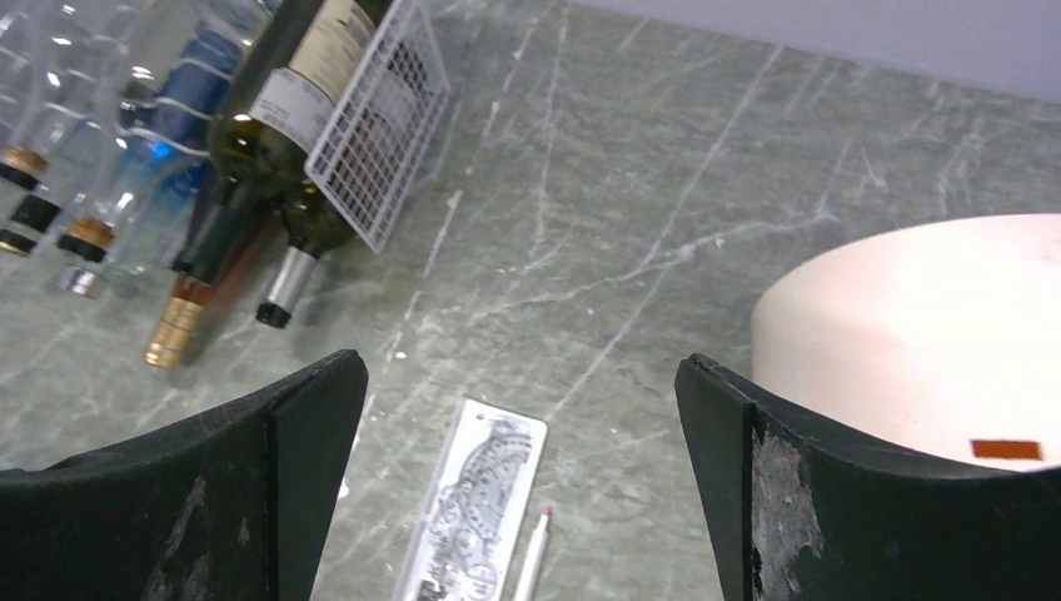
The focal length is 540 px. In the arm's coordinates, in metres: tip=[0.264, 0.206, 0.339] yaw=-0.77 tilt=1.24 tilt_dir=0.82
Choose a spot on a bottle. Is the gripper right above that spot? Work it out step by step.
Bottle: pixel (293, 78)
Going straight down, the gripper lands at: (557, 461)
Offset right in the picture ≈ -0.182 m
Offset up in the picture ≈ 0.251 m
Picture right, in the arm's axes = (cos(yaw), sin(yaw)) = (cos(-0.77), sin(-0.77)) = (0.718, -0.696)
Picture up, in the arm's axes = (-sin(yaw), cos(yaw)) = (0.696, 0.718)
Move = offset right × picture right + offset up × picture up = -0.182 × (0.718, -0.696) + 0.251 × (0.696, 0.718) = (0.044, 0.307) m
Goal = tip + move = (0.264, 0.206) + (0.044, 0.307) = (0.308, 0.513) m
Distance to move = √(0.044² + 0.307²) = 0.310 m
Lined up (within 0.02 m)? 0.310 ≥ 0.02, so no
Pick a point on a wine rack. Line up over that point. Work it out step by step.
Wine rack: pixel (363, 163)
Going straight down, the gripper lands at: (557, 461)
Offset right in the picture ≈ -0.160 m
Offset up in the picture ≈ 0.236 m
Picture right, in the arm's axes = (cos(yaw), sin(yaw)) = (cos(-0.77), sin(-0.77)) = (0.718, -0.696)
Picture up, in the arm's axes = (-sin(yaw), cos(yaw)) = (0.696, 0.718)
Move = offset right × picture right + offset up × picture up = -0.160 × (0.718, -0.696) + 0.236 × (0.696, 0.718) = (0.049, 0.281) m
Goal = tip + move = (0.264, 0.206) + (0.049, 0.281) = (0.313, 0.487) m
Distance to move = √(0.049² + 0.281²) = 0.285 m
Lined up before the move (within 0.02 m)? 0.285 ≥ 0.02, so no
